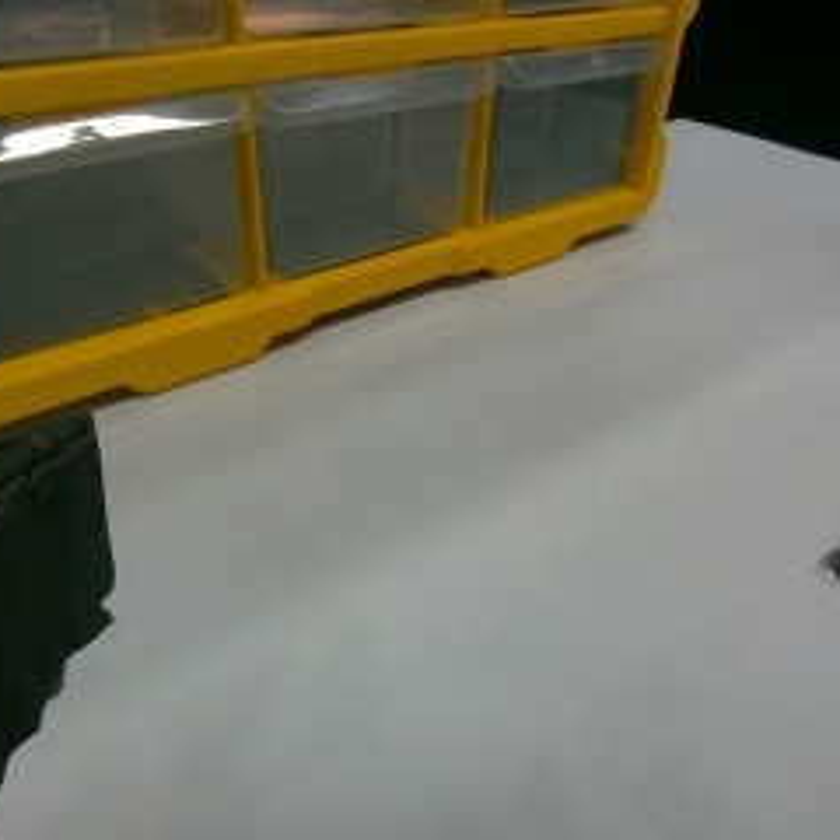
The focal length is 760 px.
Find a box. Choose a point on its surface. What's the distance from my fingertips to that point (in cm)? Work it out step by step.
Where the fingertips would meet: at (474, 471), depth: about 11.4 cm
Box: at (71, 211), depth: about 26.3 cm
Ahead = object depth - fingertip depth = 26.3 - 11.4 = 14.9 cm
Right of the fingertips: about -12.7 cm
Down from the fingertips: about -8.0 cm
Distance = sqrt(ahead^2 + right^2 + down^2) = sqrt(14.9^2 + (-12.7)^2 + (-8.0)^2) = 21.1 cm
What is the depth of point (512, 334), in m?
0.352
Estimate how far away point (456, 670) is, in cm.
20.5
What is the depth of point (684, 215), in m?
0.482
